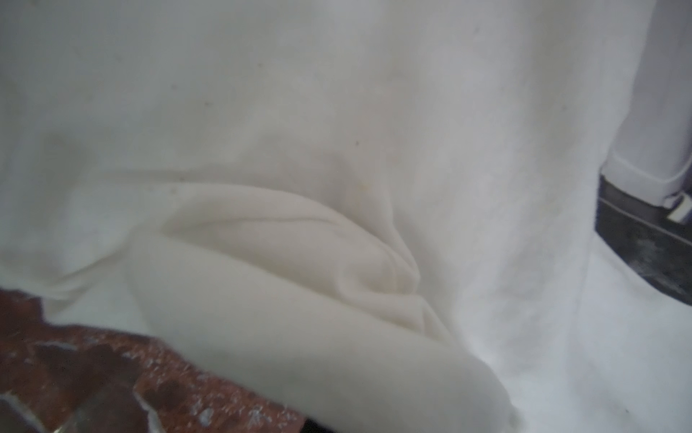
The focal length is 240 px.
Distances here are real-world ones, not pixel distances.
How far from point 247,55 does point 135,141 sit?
0.044 m

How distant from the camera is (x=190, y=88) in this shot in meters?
0.076

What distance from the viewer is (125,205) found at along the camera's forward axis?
0.080m

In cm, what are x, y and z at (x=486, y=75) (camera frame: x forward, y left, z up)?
(7.5, -4.4, 4.0)

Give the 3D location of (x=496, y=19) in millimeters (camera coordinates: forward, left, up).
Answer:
(71, -45, 54)

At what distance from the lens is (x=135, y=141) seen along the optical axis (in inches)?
3.05

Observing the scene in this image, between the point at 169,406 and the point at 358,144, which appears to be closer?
the point at 358,144

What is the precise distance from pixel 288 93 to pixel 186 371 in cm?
10.9

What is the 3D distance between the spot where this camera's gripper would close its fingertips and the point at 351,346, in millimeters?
18

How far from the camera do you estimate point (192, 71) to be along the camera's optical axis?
7.5cm

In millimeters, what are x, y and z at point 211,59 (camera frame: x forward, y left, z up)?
(75, 41, 45)

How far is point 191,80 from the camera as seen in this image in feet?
0.249

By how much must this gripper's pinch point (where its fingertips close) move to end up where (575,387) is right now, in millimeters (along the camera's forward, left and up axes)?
(5, -95, -15)

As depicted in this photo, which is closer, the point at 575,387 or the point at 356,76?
the point at 356,76

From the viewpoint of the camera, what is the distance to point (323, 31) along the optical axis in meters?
0.074

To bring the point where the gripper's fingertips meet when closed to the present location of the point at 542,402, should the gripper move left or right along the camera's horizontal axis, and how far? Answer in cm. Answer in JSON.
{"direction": "right", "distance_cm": 8.2}

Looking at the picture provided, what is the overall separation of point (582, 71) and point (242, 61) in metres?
0.102

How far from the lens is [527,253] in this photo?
0.277ft

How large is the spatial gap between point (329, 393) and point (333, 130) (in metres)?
0.075

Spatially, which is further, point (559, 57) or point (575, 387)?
point (575, 387)

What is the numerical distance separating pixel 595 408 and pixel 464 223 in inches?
4.00

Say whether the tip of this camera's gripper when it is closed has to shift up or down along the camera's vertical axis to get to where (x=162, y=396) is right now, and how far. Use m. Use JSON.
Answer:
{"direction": "down", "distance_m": 0.019}

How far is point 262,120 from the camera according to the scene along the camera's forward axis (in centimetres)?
8.0

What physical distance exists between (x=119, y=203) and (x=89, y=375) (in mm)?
70

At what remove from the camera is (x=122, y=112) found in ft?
0.248
